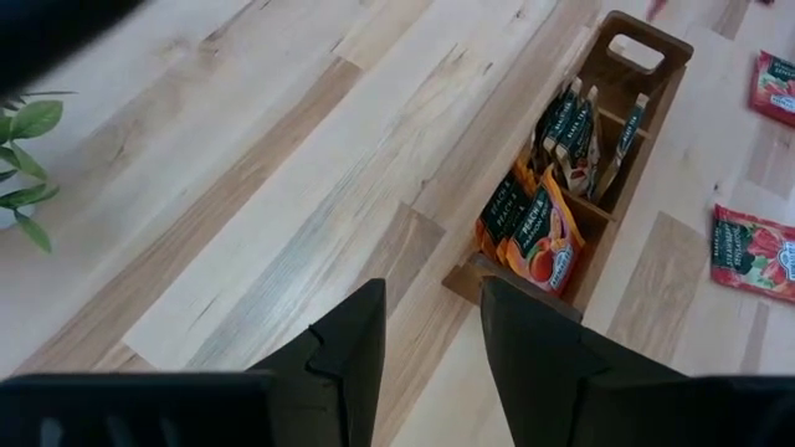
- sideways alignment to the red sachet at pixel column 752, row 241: 10 inches to the right.
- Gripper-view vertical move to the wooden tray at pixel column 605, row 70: Up.
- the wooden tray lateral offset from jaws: 6 inches to the right.
